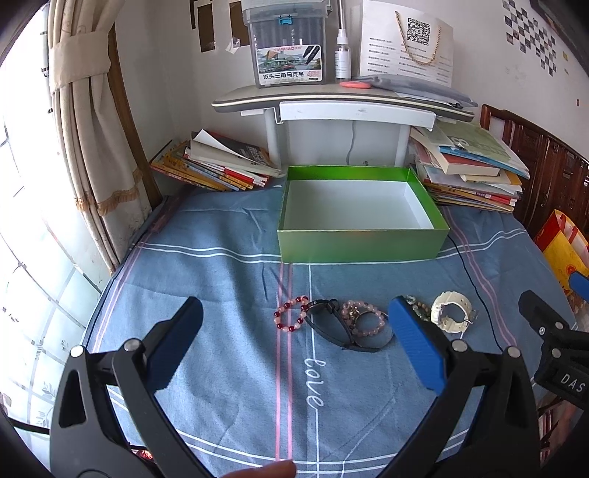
The range from the camera to the blue striped bedsheet at pixel (221, 368) is twenty-five centimetres.
The range from the camera to point (401, 197) is forty-nine centimetres.
The green box at pixel (357, 243) appears at a camera distance of thirty-three centimetres.
Point (391, 295) appears at a camera distance of thirty-one centimetres.
Comparing point (204, 127) and point (349, 257), the smaller distance from the camera belongs to point (349, 257).
Seen from the camera, point (260, 200) lies at a depth of fifty centimetres.
